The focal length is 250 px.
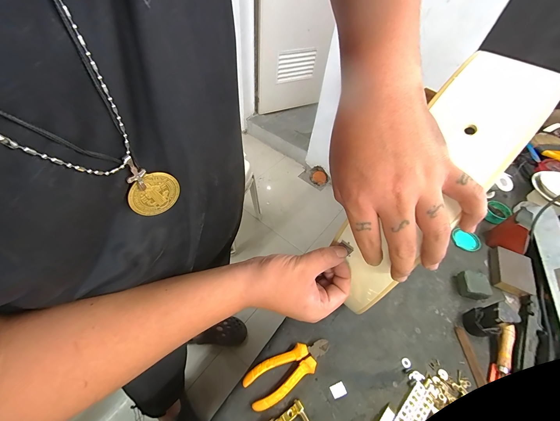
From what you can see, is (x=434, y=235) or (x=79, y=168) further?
(x=434, y=235)

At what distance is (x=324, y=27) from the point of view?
1671mm

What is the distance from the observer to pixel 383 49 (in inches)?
7.65

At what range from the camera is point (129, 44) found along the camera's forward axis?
15.1 cm

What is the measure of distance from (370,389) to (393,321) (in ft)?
0.425

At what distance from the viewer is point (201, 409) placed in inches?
36.99

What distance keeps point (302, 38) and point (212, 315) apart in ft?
6.491

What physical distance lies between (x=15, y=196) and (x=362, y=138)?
8.82 inches

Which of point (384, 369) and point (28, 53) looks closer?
point (28, 53)

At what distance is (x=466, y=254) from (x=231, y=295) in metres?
0.605

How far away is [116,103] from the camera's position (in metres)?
0.163

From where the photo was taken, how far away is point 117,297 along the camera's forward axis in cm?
25.2

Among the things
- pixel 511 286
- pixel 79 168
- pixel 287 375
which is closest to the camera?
pixel 79 168

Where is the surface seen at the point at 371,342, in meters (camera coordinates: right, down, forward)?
(0.173, 0.249, 0.463)

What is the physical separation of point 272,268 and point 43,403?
216 millimetres

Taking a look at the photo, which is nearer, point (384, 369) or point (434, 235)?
point (434, 235)

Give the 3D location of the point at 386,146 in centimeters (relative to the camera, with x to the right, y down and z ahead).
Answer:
(8.4, -5.0, 19.3)

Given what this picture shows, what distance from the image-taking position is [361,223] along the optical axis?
0.698ft

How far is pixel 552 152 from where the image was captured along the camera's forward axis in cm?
77.5

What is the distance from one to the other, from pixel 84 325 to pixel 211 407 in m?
0.984

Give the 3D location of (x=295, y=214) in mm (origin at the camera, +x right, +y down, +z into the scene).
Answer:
(98, 29, 1602)

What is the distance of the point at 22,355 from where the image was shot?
201mm

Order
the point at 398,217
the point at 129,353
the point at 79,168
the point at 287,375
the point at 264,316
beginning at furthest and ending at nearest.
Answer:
the point at 264,316, the point at 287,375, the point at 129,353, the point at 398,217, the point at 79,168
